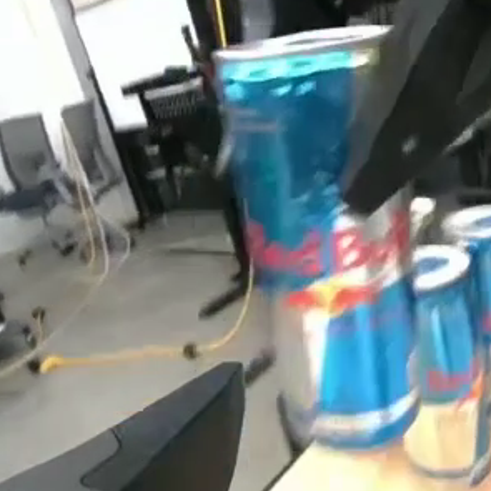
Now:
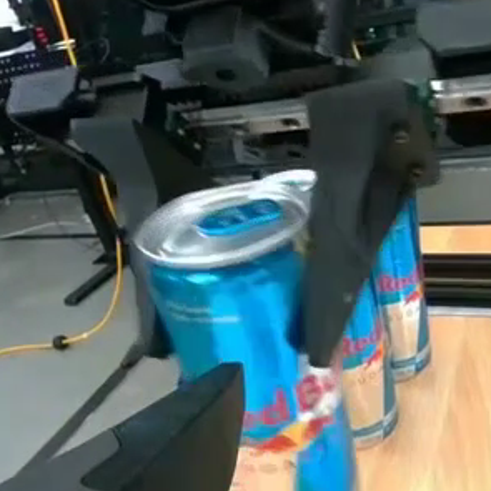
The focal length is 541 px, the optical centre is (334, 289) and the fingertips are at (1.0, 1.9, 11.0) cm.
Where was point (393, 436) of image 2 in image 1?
[484, 486]
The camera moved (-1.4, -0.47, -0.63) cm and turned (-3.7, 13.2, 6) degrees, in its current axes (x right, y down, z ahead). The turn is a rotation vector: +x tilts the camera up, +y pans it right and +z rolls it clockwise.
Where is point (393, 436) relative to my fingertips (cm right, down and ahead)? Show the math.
Same point in image 1: (484, 486)
Lens distortion: small
With the camera's turn undone = (484, 486) rotated by (3.7, -13.2, -6) degrees = (371, 431)
Disparity in x = 371 - 393 = -22 px
Pixels from centre = 371 - 334 = 37 px
Depth = (focal length · move right - pixels from centre · move ahead) / disparity = (541 · (-1.4) - 37 · (-0.63)) / (-22) = (-757.4 - (-23.31)) / (-22) = -734.09 / (-22) = 33.4 cm
Right of the camera = (x - centre x) · depth / focal length = (393 - 334) · 33.4 / 541 = 3.6 cm
Down from the camera = (y - centre y) · depth / focal length = (436 - 289) · 33.4 / 541 = 9.1 cm
Offset = (right, down, depth) - fingertips = (3.6, 9.1, 33.4) - (1.0, 1.9, 11.0) = (2.6, 7.2, 22.4) cm
Between the fingers? no
